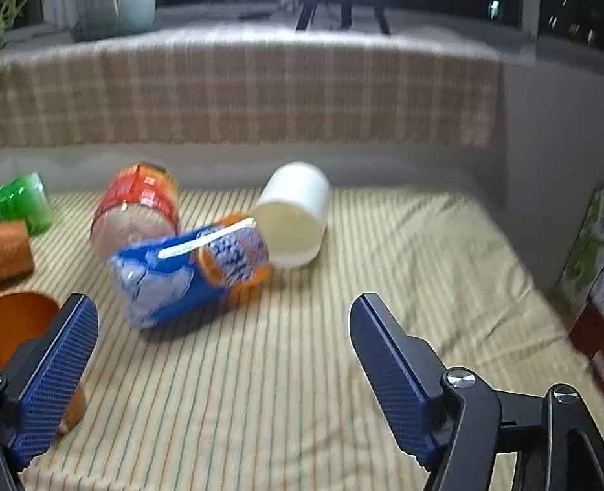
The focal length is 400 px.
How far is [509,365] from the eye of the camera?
289mm

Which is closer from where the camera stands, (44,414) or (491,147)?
(44,414)

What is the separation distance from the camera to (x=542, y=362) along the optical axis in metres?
0.290

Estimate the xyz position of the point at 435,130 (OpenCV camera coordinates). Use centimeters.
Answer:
(18.6, -14.8, 50.6)

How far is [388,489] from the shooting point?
21.3 cm

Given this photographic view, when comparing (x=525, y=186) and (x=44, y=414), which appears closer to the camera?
(x=44, y=414)

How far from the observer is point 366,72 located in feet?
1.493

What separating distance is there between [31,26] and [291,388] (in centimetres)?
125.0

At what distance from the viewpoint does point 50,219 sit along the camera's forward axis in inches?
15.83

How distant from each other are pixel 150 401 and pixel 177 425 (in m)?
0.028

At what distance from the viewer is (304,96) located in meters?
0.467

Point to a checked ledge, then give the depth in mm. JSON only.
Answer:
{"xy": [198, 91], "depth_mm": 448}

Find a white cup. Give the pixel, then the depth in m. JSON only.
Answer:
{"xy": [294, 214], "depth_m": 0.355}

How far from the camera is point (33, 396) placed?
2.54 inches

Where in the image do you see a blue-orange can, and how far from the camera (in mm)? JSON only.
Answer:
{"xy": [188, 271], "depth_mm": 295}

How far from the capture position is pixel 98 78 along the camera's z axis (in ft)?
1.385

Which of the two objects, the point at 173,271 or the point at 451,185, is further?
the point at 451,185

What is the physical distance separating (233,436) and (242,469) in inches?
1.01

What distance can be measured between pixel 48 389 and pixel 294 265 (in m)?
0.318

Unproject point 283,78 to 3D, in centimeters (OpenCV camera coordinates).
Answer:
(-1.7, -20.0, 45.0)
